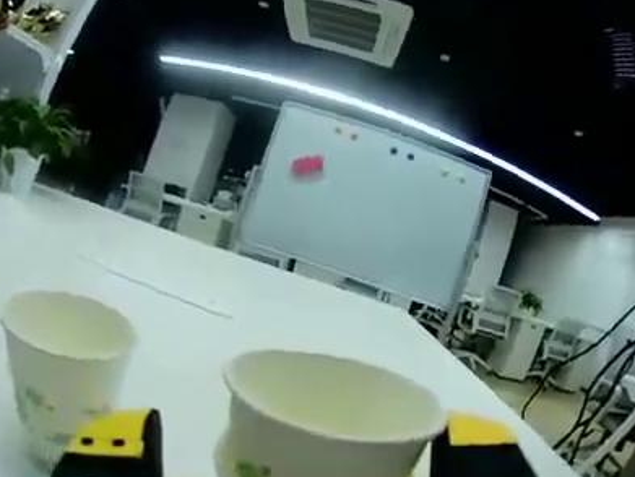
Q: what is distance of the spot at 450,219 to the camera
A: 1.28 m.
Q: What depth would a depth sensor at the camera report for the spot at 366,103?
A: 3.95 m or so.
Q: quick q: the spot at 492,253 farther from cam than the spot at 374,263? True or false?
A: true
